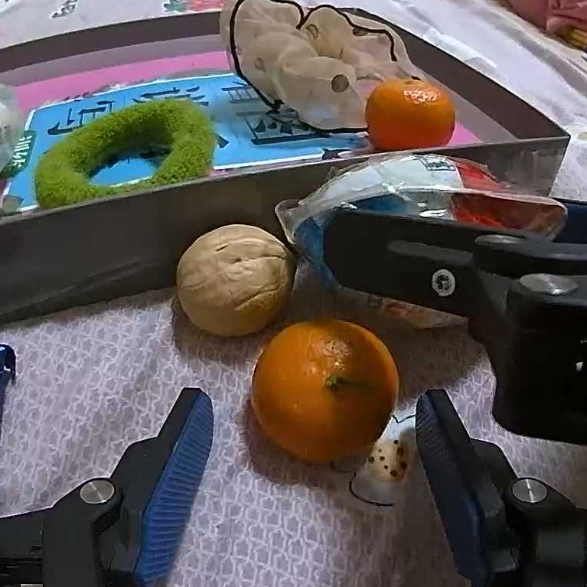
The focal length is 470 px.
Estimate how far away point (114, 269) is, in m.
0.136
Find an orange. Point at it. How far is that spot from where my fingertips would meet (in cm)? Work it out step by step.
Where the fingertips would meet: at (317, 400), depth ~ 13.1 cm
Orange: at (324, 389), depth ~ 10.7 cm
Ahead = object depth - fingertip depth = 10.7 - 13.1 = -2.4 cm
Right of the fingertips ~ 0.1 cm
Down from the fingertips ~ -0.9 cm
Distance = sqrt(ahead**2 + right**2 + down**2) = sqrt((-2.4)**2 + 0.1**2 + (-0.9)**2) = 2.6 cm
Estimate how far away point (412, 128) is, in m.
0.188
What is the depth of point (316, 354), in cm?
11.2
